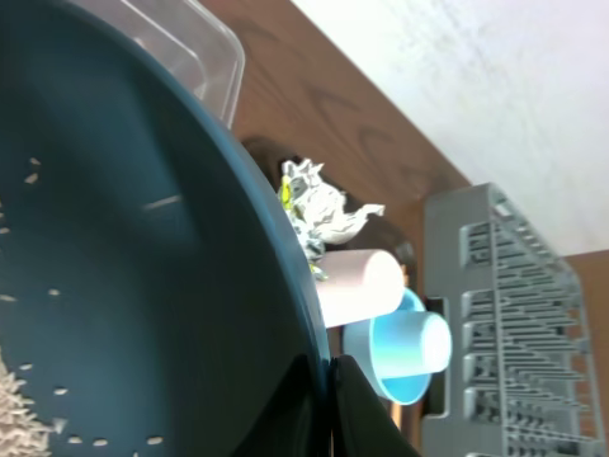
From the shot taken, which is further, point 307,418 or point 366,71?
point 366,71

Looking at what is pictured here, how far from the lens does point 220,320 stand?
0.400 ft

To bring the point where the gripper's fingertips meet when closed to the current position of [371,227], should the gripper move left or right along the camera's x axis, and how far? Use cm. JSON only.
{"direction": "right", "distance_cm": 8.0}

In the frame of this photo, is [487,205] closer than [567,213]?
Yes

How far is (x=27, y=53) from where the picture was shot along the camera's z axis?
0.12 meters

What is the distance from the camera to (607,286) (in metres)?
0.95

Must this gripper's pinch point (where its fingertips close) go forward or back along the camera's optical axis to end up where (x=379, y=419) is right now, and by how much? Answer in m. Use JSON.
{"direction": "back", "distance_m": 0.033}

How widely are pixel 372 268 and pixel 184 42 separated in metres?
0.22

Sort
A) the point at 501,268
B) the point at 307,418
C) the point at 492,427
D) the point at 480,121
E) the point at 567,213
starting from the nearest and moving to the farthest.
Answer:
1. the point at 307,418
2. the point at 492,427
3. the point at 480,121
4. the point at 501,268
5. the point at 567,213

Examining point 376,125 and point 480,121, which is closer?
point 376,125

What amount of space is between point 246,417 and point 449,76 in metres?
0.56

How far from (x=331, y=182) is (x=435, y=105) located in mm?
262

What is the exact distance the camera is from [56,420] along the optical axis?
144 mm

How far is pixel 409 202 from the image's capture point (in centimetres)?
60.1

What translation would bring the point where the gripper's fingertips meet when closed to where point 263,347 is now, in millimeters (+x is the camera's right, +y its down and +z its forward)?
(-14, -1, 19)

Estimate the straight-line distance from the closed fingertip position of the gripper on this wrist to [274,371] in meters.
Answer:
0.02

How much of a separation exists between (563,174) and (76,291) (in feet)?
2.65

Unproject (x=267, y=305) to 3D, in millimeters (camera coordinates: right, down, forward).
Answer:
(-10, 21, 112)

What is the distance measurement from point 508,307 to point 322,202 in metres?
0.44

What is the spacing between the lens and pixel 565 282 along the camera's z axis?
33.46 inches

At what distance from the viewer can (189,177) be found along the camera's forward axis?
4.66 inches

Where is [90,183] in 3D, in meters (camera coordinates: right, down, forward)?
(-0.067, -0.014, 0.131)

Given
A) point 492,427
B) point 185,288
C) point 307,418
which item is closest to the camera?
point 307,418

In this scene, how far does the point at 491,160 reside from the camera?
718 millimetres

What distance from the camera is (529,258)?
0.73 m

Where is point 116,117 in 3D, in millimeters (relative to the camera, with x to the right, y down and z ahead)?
(-54, -32, 120)

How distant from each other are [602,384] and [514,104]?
72.8cm
